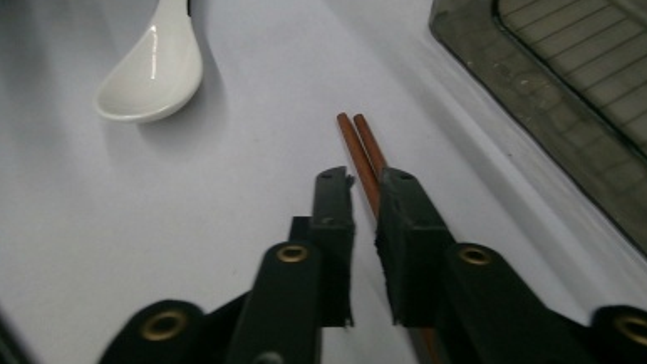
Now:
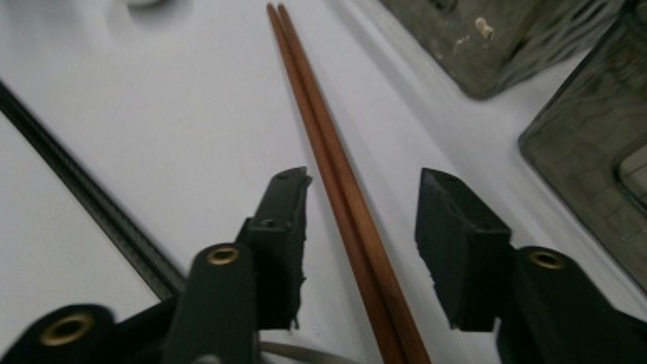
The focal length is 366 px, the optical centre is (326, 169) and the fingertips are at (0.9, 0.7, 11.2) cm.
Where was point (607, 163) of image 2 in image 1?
out of view
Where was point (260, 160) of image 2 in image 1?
out of view
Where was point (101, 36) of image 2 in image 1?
[97, 162]
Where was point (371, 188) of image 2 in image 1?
out of view
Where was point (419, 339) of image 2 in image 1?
out of view
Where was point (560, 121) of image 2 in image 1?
out of view
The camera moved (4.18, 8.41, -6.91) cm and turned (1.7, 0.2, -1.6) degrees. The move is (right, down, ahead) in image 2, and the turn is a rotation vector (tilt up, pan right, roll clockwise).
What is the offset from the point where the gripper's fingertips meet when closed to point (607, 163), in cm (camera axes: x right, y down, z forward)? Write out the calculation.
Match in image 1: out of view, so can't triangulate
Estimated depth ~ 13.1 cm
Right of the camera = (x - centre x) * depth / focal length = (607 - 326) * 13.1 / 366 = 10.1 cm
Down from the camera = (y - centre y) * depth / focal length = (163 - 169) * 13.1 / 366 = -0.2 cm
Offset = (right, down, depth) - fingertips = (10.1, -0.2, 13.1) - (0.9, 0.7, 11.2) = (9.2, -0.9, 1.9) cm
Between the fingers? no
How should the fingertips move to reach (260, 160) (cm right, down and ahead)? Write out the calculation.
Match in image 1: out of view, so can't triangulate
Estimated depth ~ 17.9 cm
Right of the camera = (x - centre x) * depth / focal length = (260 - 326) * 17.9 / 366 = -3.2 cm
Down from the camera = (y - centre y) * depth / focal length = (160 - 169) * 17.9 / 366 = -0.4 cm
Offset = (right, down, depth) - fingertips = (-3.2, -0.4, 17.9) - (0.9, 0.7, 11.2) = (-4.1, -1.1, 6.7) cm
Between the fingers? no
